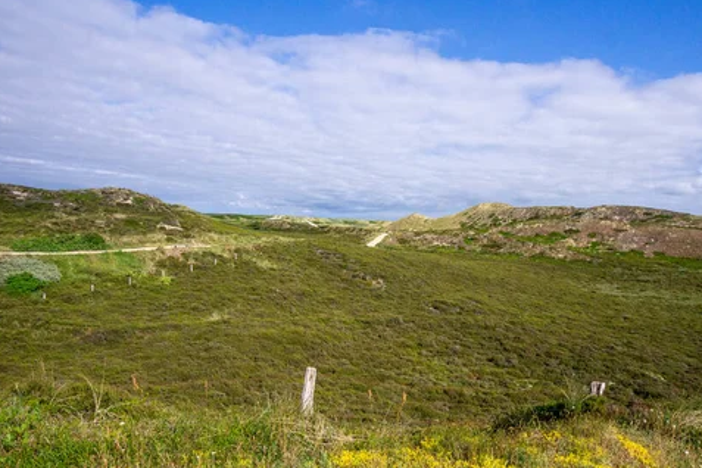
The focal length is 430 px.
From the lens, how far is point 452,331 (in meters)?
26.5

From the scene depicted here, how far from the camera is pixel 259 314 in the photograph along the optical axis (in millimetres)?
27137

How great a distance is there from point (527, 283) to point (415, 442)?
37.3 meters

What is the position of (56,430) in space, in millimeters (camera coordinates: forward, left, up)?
(6261, 4029, -2717)

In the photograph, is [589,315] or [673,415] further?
[589,315]

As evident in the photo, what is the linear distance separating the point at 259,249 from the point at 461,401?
100 feet

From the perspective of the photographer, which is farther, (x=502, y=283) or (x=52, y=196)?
(x=52, y=196)

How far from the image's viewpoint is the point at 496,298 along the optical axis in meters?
35.4

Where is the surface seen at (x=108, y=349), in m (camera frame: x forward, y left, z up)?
(19.69, 10.50, -5.07)

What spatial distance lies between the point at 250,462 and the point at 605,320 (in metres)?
31.3

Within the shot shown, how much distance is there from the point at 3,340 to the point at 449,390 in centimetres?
1912

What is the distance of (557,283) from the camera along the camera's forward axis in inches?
1625

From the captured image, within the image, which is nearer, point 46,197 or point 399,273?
point 399,273

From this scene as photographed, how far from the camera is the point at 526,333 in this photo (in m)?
26.3

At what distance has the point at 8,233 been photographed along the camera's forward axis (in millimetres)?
35657

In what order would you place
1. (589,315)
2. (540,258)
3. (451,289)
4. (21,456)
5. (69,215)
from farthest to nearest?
(540,258), (69,215), (451,289), (589,315), (21,456)

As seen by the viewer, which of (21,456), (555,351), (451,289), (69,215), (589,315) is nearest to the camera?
(21,456)

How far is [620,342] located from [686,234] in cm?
4141

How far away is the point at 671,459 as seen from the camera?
5.16 meters

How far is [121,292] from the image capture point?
28.2 metres

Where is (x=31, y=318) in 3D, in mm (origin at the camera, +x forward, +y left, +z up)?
(22439, 15529, -4180)

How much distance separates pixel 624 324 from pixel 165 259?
111 feet

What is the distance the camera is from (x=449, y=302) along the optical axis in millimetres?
32814
